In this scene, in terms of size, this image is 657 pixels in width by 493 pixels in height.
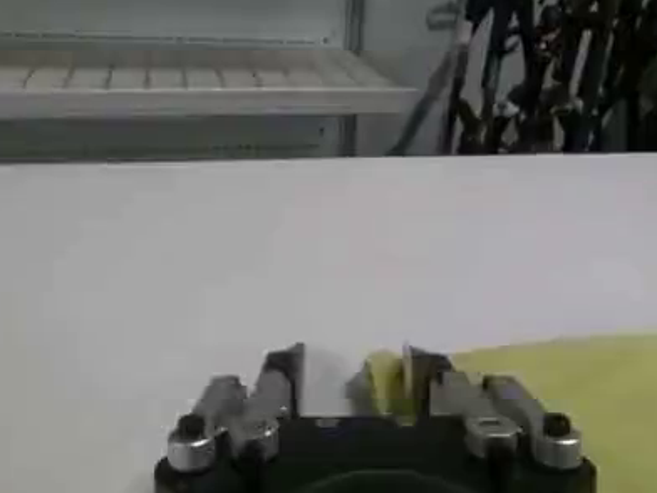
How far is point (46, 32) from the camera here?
1.04m

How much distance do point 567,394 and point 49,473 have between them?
20.1cm

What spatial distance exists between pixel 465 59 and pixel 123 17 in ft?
2.25

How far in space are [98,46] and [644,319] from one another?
1021 mm

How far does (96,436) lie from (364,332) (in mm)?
122

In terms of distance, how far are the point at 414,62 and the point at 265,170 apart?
83.2 centimetres

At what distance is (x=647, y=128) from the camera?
4.432 feet

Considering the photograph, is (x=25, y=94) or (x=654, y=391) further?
(x=25, y=94)

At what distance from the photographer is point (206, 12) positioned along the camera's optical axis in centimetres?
111.0

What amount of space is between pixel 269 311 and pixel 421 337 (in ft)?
0.24

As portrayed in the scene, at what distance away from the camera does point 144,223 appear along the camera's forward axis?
1.088 ft

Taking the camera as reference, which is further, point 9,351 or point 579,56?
point 579,56

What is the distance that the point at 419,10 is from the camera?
1.11m

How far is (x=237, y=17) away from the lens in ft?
3.71

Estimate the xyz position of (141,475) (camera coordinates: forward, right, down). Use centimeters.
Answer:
(18.8, -6.3, 7.7)

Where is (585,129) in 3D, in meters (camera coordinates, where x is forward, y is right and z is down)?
(1.218, 0.569, -0.258)

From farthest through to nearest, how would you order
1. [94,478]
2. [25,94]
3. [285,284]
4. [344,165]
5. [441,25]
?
1. [441,25]
2. [25,94]
3. [344,165]
4. [285,284]
5. [94,478]

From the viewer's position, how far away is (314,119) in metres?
1.26

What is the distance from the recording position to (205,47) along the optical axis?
1074 mm

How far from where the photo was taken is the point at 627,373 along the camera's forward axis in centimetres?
24.8

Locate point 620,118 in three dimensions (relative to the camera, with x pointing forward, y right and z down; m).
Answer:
(1.362, 0.724, -0.318)

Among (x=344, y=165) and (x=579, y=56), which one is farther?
(x=579, y=56)

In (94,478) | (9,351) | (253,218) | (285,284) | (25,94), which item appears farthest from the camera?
(25,94)
